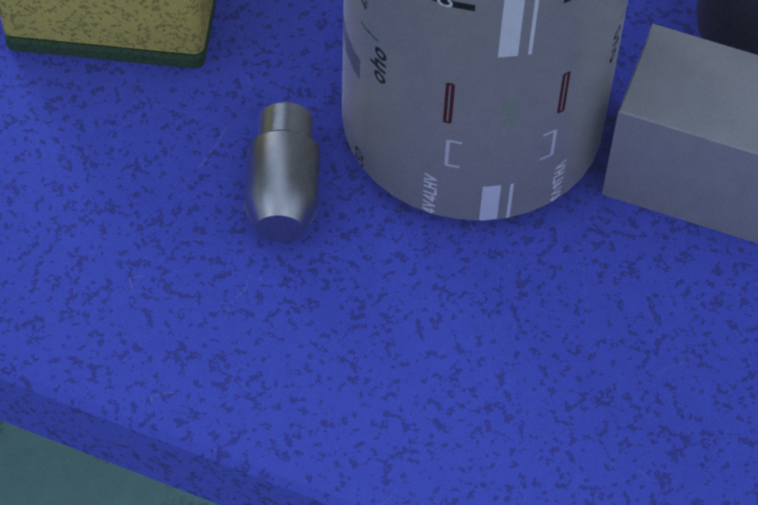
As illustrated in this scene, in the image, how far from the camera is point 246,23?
643mm

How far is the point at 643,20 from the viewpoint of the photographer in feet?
2.12

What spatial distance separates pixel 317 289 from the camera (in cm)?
59.2

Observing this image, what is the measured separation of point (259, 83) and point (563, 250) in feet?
0.34

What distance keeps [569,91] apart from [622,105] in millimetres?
25

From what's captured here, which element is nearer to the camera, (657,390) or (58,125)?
(657,390)

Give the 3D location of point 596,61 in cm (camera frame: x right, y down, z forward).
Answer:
(5.7, -5.0, 55.9)

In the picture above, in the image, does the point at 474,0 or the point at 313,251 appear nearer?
the point at 474,0

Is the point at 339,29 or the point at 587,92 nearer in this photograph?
the point at 587,92

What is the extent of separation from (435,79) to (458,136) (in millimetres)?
23

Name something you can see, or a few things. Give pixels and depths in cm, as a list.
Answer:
- plug [283,173]: 58.8 cm

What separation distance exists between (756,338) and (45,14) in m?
0.22

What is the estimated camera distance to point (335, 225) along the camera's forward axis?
604 millimetres

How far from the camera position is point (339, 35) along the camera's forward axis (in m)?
0.64

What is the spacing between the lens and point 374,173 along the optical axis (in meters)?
0.60

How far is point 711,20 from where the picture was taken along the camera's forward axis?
0.63m

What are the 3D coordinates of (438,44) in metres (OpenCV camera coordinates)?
(0.015, -0.052, 0.537)

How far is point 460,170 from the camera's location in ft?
1.90
